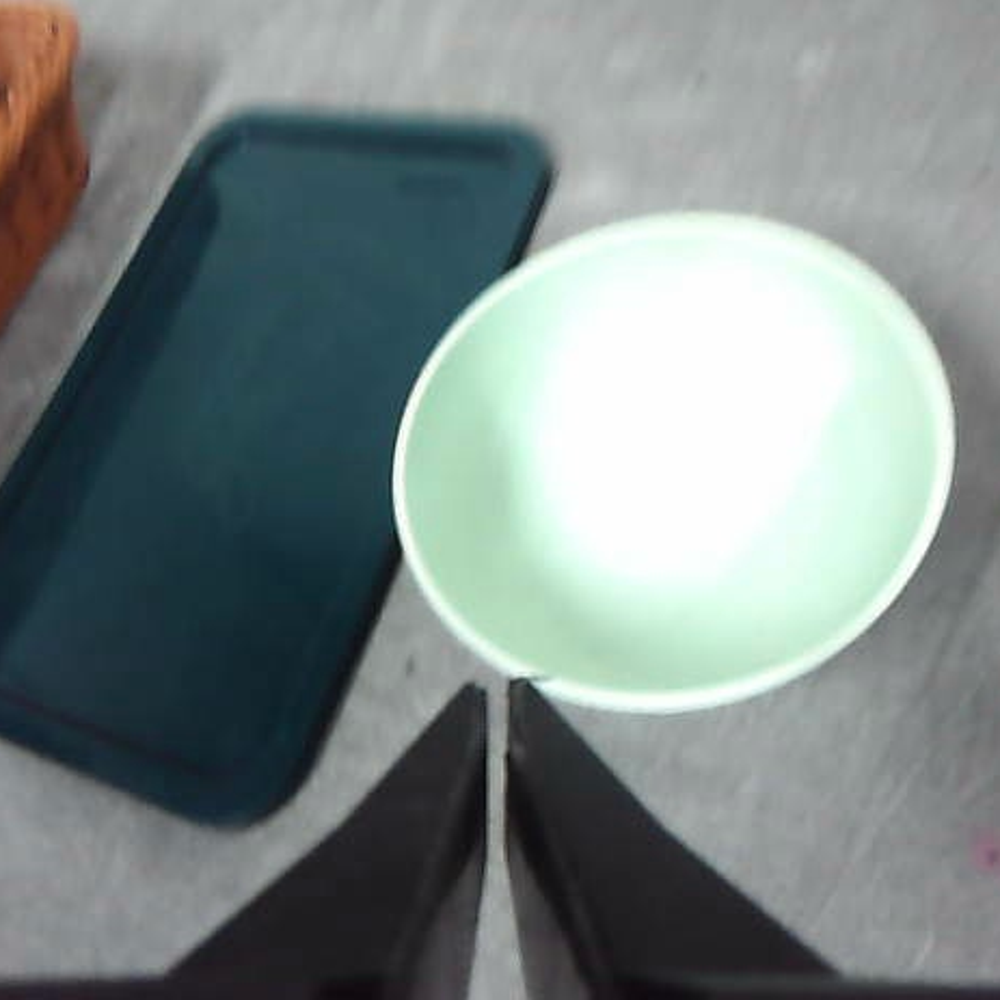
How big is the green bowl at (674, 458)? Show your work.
Real size ≈ 13.5 cm
Opposite edges: (396, 462), (951, 462)
Apparent size = 951 − 396 = 555 px
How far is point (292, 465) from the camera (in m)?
0.334
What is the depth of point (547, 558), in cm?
29.9
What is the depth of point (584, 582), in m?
0.294
